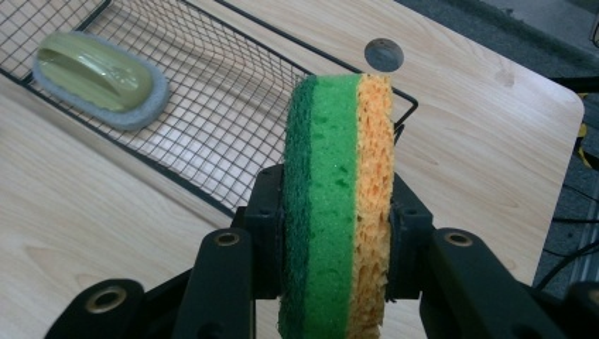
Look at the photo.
Is the glossy pale-green handle too wide to fit in a gripper that opens to 24 mm?
Answer: Yep.
Relative position in the image: is the glossy pale-green handle right or left of the sponge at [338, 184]?
Answer: left
The sponge doesn't move, so does the glossy pale-green handle have to travel farther from the camera or closer to the camera to get to it?
Answer: closer
To put the glossy pale-green handle at the sponge, which way in the frame must it move? Answer with up or down.
Answer: down
